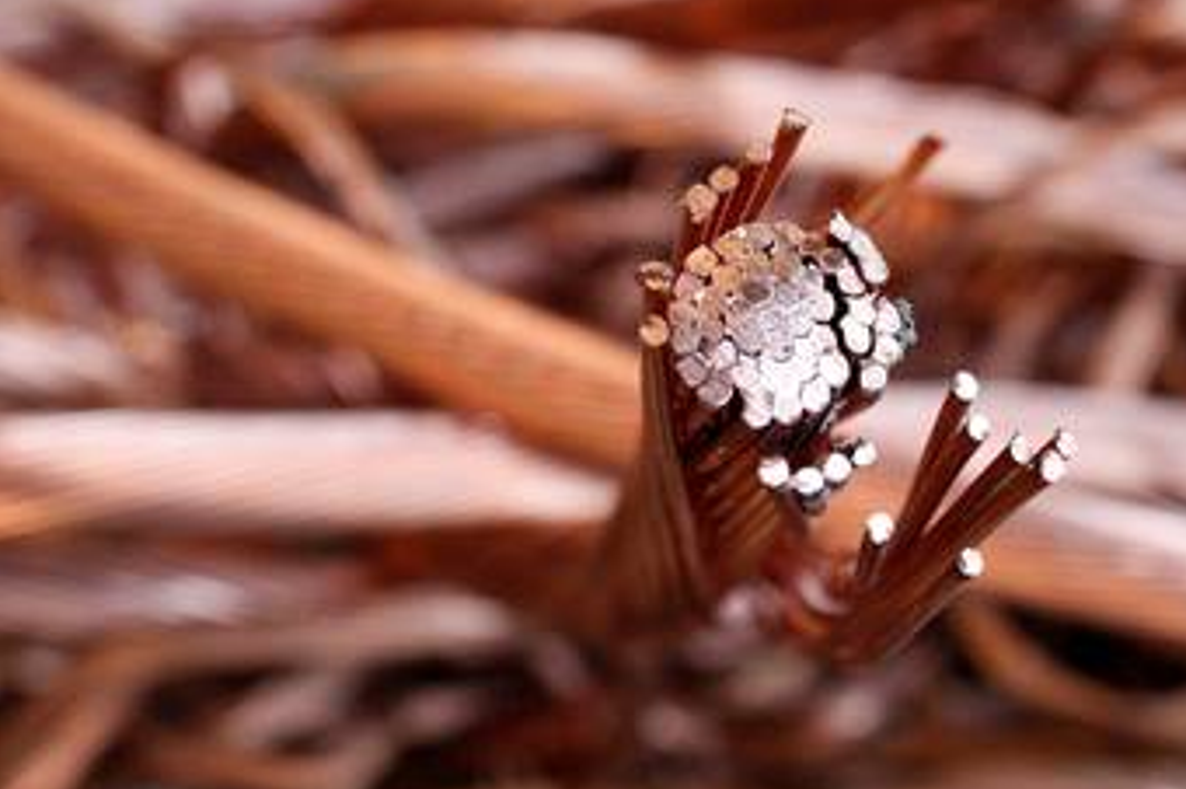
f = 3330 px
The stripped copper cable seen at (783,413) — depth in inches? Just the number.
Answer:
10.0
Pixel (737,343) — depth in inches? Just the number.
Answer:
9.9
Pixel (678,336) — depth in inches? Just the number.
Answer:
9.9
Pixel (776,277) — depth in inches? Just the number.
Answer:
9.9
Pixel (720,211) — depth in inches? Just the number.
Answer:
10.0
